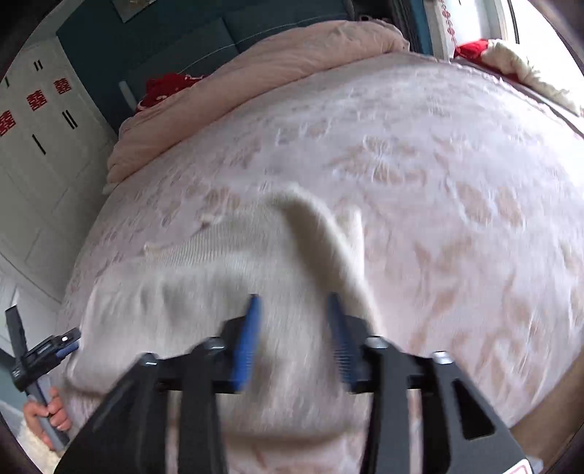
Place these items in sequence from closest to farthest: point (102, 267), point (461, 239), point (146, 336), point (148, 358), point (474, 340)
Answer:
point (148, 358)
point (474, 340)
point (461, 239)
point (146, 336)
point (102, 267)

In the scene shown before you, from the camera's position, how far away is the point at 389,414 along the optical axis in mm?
43

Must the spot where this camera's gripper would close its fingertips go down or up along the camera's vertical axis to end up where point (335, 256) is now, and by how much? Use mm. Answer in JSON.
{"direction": "up", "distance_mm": 27}

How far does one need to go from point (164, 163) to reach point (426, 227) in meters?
0.789

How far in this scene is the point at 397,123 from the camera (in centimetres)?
33.6

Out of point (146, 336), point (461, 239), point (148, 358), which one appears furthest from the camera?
point (146, 336)

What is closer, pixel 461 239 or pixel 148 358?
pixel 148 358

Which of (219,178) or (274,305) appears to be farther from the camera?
(219,178)

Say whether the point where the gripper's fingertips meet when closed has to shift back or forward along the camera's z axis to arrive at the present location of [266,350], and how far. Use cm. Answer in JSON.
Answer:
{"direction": "forward", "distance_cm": 3.0}

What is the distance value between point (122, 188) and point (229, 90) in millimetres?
605

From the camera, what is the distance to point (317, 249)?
0.193 meters

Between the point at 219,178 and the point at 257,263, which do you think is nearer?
the point at 257,263

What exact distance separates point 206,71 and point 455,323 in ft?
5.924

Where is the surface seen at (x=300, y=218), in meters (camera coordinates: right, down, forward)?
(0.006, -0.027, 0.222)

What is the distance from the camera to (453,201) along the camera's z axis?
0.206 meters

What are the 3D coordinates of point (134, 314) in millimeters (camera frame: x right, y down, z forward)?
(-224, 97, 248)

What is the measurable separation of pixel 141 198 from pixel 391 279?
26.12 inches

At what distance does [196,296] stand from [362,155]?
289 mm

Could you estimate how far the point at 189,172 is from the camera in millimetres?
495

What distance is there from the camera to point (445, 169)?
0.778 ft

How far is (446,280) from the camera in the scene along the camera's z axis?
0.162m

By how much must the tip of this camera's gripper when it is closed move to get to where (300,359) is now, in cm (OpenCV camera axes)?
(0.4, 4.7, 2.0)

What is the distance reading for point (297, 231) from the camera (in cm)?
21.9

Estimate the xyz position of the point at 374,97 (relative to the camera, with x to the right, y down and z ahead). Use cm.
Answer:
(19.6, -36.2, 43.9)

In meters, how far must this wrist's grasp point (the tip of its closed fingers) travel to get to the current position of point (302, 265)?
0.072

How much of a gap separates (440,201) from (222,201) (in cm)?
31.3

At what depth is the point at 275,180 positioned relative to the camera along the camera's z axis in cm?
33.2
